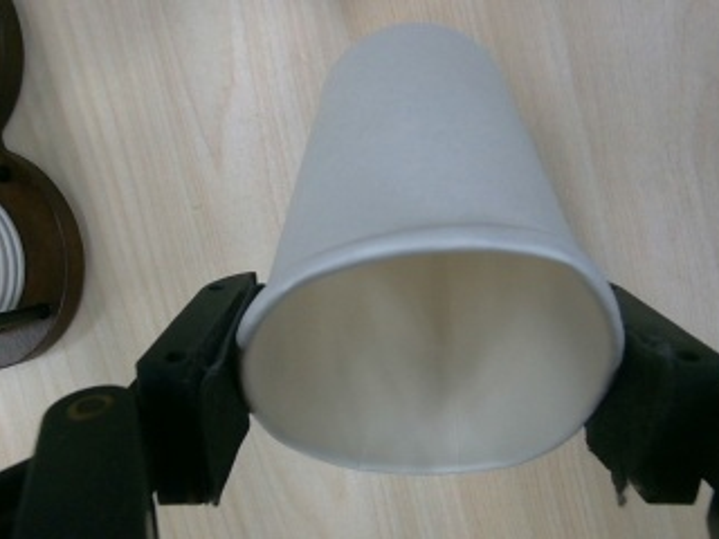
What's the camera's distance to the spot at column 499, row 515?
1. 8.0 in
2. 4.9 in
1.
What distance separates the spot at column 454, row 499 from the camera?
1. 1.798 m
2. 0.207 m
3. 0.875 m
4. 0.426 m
2.
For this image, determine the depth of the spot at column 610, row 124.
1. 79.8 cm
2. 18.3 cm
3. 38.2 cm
2.
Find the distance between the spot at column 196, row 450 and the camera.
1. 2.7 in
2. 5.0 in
1.
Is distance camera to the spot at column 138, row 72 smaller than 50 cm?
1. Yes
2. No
1.
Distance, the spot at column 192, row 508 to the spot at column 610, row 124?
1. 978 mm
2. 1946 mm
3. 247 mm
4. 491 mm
3.
